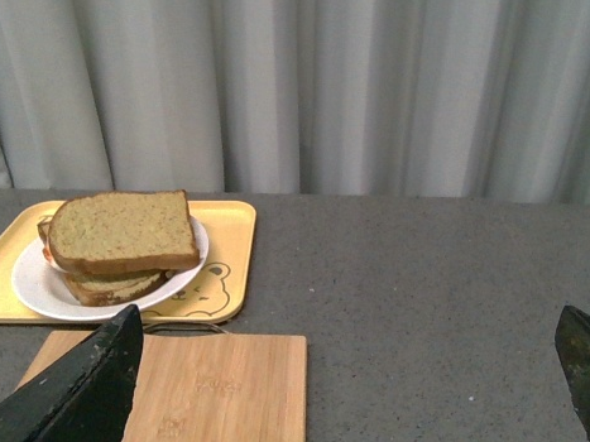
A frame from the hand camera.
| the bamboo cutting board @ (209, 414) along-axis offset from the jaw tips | 7.2 inches |
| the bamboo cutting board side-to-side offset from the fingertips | 3.1 inches left |
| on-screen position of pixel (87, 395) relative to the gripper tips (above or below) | below |
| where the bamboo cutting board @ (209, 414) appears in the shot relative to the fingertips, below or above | below |
